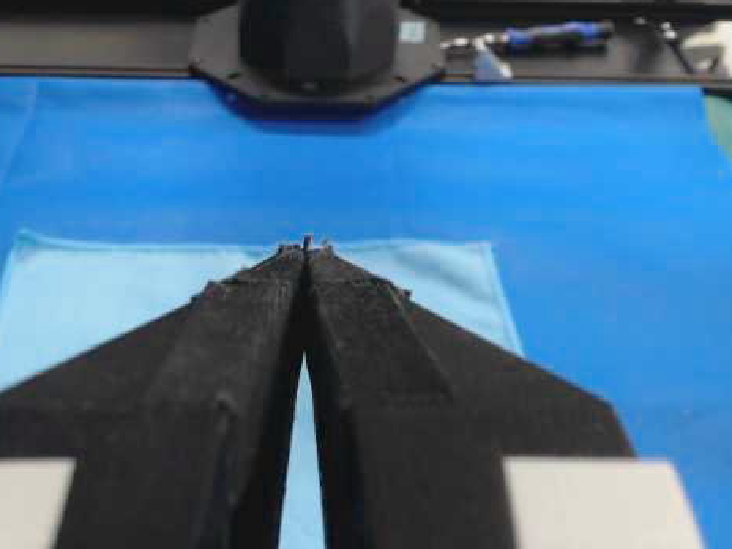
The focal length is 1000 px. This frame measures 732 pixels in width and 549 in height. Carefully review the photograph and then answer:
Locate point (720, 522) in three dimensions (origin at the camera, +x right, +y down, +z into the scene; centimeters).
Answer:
(3.2, 2.3, 9.4)

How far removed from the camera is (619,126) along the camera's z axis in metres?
0.77

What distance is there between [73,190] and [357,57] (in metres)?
0.24

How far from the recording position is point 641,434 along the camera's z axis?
0.11 metres

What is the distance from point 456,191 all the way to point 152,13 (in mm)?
379

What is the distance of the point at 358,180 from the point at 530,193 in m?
0.12

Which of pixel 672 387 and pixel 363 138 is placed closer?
pixel 672 387

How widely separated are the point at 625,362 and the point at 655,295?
49.7 centimetres

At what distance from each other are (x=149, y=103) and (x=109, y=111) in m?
0.03

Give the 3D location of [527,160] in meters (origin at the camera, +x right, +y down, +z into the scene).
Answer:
(0.114, -0.081, 0.716)

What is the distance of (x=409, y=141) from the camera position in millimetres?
731

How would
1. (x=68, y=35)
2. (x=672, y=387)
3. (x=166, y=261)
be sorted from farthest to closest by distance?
(x=68, y=35), (x=166, y=261), (x=672, y=387)

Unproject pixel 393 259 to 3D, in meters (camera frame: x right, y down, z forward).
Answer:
(0.017, -0.009, 0.606)

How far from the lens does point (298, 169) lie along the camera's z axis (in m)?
0.69

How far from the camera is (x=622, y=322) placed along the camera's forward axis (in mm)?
124

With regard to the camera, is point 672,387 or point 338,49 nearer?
point 672,387

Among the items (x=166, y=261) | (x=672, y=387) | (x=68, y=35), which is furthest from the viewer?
(x=68, y=35)

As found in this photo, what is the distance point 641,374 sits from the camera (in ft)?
0.36

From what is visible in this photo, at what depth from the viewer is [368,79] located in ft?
2.51

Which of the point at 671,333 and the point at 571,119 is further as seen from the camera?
the point at 571,119

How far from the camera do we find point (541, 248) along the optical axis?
62.6cm

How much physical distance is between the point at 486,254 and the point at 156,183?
225 millimetres

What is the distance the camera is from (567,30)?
87.7 centimetres
